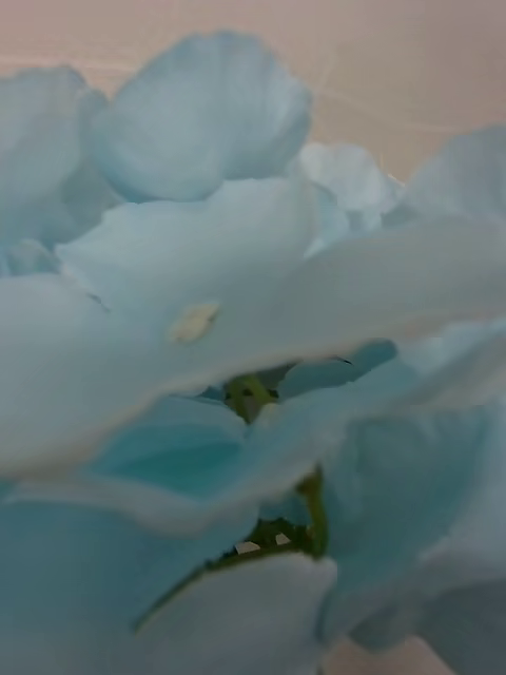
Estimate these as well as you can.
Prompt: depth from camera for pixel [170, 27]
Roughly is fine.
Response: 11 cm, roughly.

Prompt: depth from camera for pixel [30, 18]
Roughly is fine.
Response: 10 cm, roughly.

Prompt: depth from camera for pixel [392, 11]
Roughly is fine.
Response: 11 cm, roughly.

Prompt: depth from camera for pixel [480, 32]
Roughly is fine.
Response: 12 cm, roughly.

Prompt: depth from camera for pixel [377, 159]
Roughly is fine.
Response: 12 cm, roughly.

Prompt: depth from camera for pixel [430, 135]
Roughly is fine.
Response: 12 cm, roughly.

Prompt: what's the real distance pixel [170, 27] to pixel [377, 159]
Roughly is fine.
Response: ~7 cm

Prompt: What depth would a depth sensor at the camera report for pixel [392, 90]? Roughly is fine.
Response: Maybe 12 cm.

